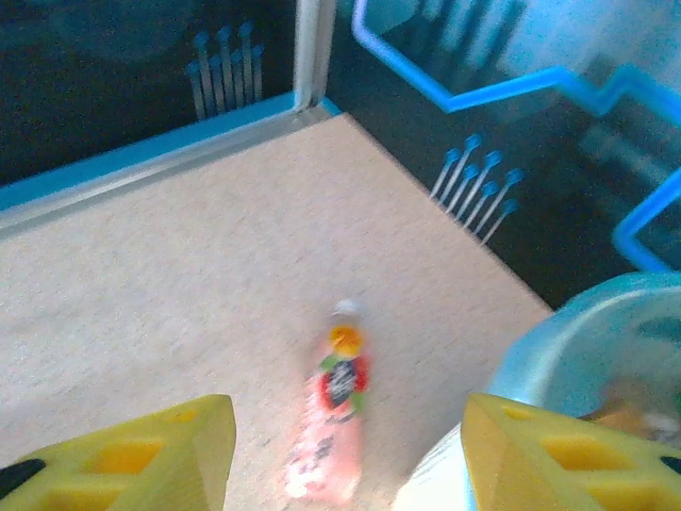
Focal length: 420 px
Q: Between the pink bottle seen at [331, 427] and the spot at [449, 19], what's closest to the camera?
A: pink bottle seen at [331, 427]
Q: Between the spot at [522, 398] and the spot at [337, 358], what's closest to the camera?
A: spot at [522, 398]
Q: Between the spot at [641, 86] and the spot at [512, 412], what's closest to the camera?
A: spot at [512, 412]
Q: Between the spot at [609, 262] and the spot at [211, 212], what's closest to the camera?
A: spot at [609, 262]
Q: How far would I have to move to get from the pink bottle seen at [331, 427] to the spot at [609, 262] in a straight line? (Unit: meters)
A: 0.369
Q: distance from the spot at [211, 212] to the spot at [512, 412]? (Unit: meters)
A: 0.562
